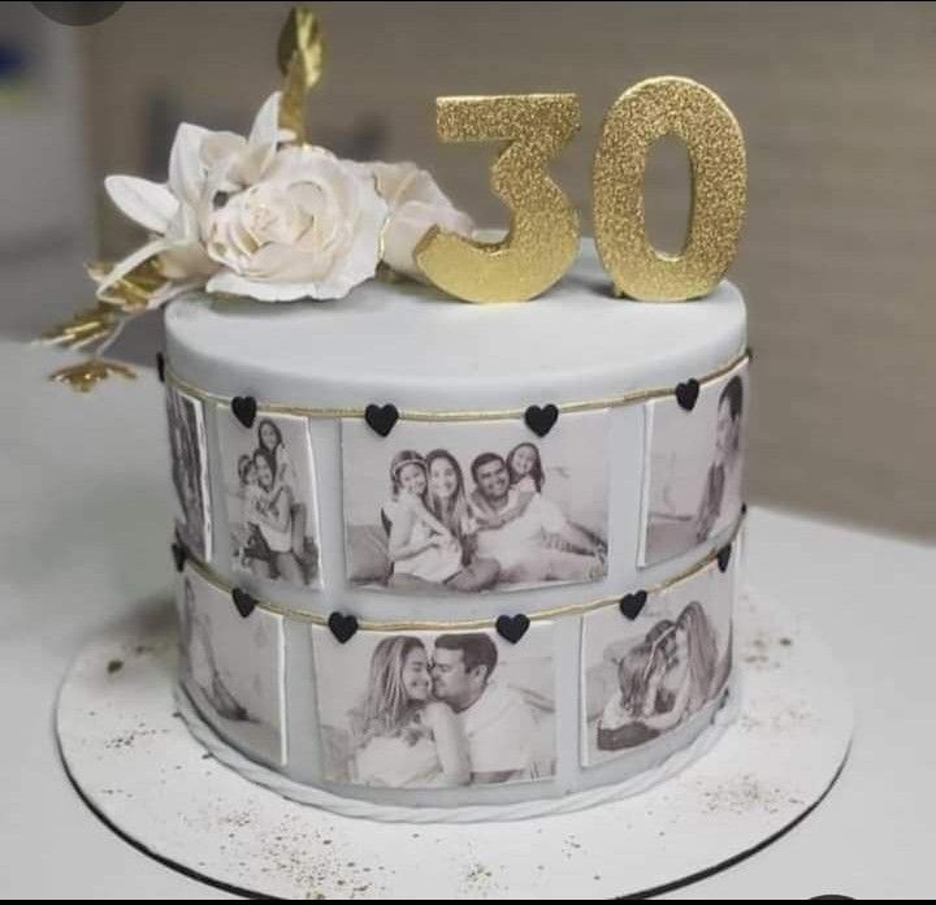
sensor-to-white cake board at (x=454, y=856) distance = 75 centimetres
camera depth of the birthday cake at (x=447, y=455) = 73 centimetres
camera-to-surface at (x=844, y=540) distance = 100 centimetres
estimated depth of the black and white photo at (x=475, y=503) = 74 centimetres
